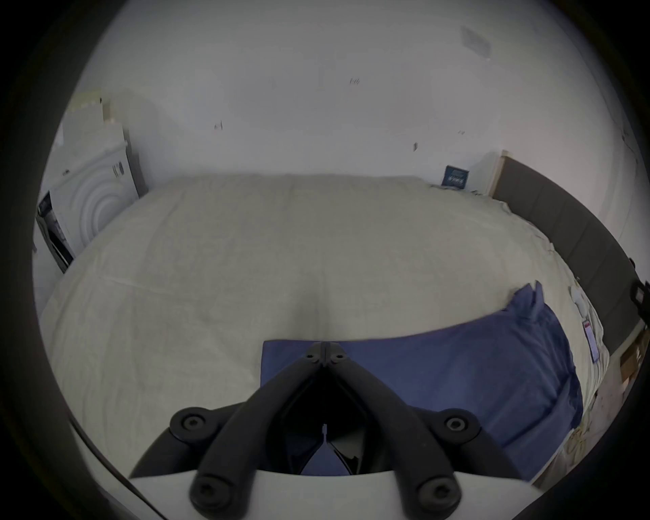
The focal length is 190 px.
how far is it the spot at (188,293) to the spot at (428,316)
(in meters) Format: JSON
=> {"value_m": 0.410}
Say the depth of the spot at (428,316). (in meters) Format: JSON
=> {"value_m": 0.276}
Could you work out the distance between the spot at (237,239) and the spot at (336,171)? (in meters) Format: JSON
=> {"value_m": 0.676}
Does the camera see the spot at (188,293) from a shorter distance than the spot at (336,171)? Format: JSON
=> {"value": true}
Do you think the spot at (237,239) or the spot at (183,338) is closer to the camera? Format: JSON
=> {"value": "spot at (183,338)"}
